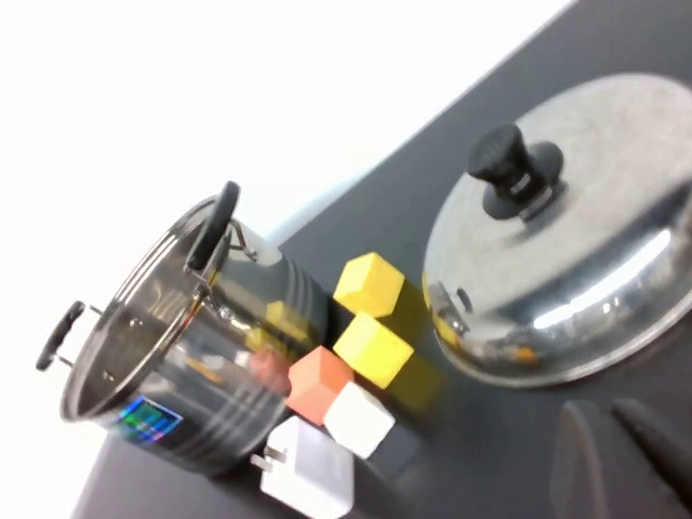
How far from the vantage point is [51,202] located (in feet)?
2.482

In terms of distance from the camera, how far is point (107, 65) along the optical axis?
64.8cm

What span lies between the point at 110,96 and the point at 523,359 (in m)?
0.525

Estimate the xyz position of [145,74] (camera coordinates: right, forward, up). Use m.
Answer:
(-0.191, 0.653, 0.192)

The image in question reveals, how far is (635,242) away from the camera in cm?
28.9

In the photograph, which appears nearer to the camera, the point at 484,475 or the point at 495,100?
the point at 484,475

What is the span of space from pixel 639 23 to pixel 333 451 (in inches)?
13.60

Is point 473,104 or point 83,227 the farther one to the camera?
point 83,227

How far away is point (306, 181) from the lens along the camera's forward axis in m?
0.729

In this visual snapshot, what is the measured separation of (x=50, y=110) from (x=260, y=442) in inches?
17.23

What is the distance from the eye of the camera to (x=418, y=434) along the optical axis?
14.29 inches

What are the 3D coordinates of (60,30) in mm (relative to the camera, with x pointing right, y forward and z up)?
(-264, 626, 225)

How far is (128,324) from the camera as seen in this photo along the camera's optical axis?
0.508 metres

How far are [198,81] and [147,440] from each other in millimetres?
372

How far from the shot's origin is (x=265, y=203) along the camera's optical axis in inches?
29.54

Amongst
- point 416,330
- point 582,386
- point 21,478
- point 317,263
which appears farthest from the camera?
point 21,478

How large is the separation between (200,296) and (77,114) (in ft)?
1.228

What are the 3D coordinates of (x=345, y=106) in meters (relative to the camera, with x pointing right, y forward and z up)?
(0.009, 0.669, 0.165)

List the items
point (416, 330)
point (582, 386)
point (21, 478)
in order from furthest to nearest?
point (21, 478), point (416, 330), point (582, 386)

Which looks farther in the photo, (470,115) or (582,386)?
(470,115)

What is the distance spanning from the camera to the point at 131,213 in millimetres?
766

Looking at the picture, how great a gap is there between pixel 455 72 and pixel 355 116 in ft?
0.357

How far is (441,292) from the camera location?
1.209 feet
